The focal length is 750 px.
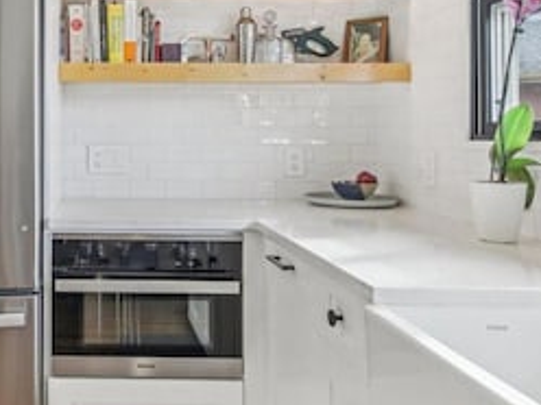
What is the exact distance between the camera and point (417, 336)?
4.05 feet

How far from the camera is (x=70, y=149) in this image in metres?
3.07

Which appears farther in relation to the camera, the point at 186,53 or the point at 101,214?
the point at 186,53

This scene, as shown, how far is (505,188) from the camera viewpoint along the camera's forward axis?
211 cm

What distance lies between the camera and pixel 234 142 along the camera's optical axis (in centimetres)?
321

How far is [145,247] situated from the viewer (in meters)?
2.40

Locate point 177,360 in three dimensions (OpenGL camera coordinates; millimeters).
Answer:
(-309, -517, -2461)

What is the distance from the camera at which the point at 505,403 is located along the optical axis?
0.94 metres

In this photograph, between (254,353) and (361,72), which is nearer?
(254,353)

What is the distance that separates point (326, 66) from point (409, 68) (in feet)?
1.06

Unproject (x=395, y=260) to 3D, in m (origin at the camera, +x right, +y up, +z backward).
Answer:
(0.27, -0.13, -1.78)

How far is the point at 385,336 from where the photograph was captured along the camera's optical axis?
4.47 ft

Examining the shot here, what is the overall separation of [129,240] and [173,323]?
1.02ft

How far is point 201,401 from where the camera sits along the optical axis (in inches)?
97.3

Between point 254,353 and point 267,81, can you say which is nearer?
point 254,353

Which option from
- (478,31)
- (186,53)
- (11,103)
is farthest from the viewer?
(186,53)

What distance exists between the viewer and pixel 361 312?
157 cm

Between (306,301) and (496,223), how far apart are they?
1.78ft

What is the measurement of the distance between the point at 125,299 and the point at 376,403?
1.17 metres

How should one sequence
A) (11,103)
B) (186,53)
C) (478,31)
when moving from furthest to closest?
(186,53) → (478,31) → (11,103)

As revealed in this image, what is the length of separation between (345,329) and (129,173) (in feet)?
5.48

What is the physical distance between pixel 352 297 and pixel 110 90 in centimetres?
181

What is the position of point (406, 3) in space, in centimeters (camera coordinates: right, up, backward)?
(52, 80, -312)
